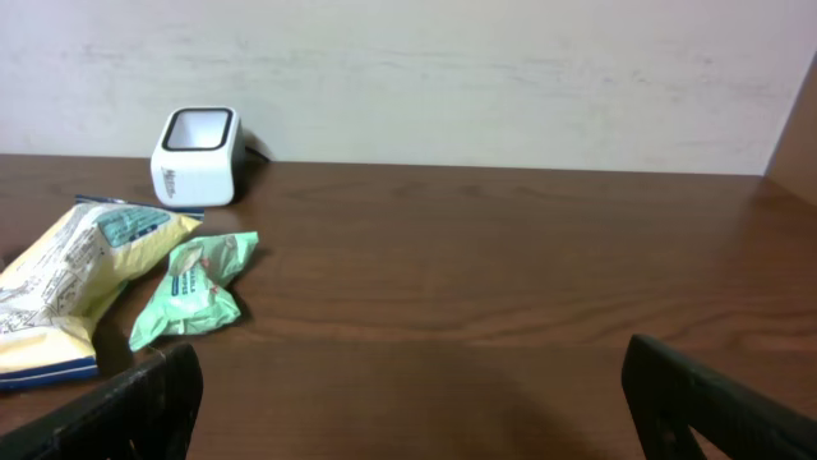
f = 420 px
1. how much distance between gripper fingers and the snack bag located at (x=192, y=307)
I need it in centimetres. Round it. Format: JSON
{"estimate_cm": 26}
